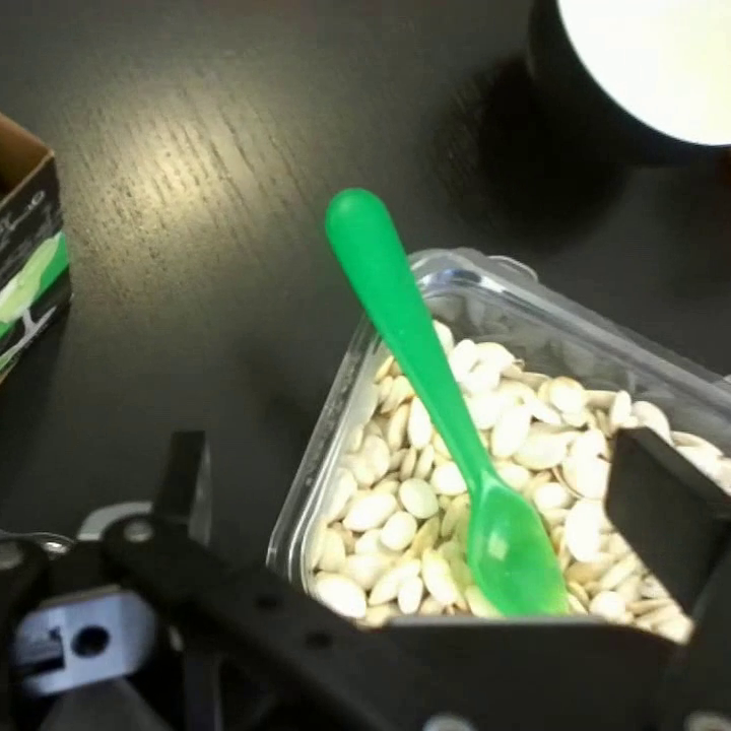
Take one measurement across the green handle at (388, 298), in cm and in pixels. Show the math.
Real span ≈ 9.1 cm
Endpoints: (344, 190), (454, 458)
Apparent span = √((454 - 344)² + (458 - 190)²) = 290 px
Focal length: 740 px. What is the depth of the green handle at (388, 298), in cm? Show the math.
Distance = focal length · real span / apparent span = 740 · 9.1 / 290 = 23.2 cm
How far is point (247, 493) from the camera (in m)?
0.28
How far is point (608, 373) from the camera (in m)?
0.27
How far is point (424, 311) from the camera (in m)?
0.23
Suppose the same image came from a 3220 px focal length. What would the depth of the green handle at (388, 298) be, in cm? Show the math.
Distance = focal length · real span / apparent span = 3220 · 9.1 / 290 = 101.0 cm
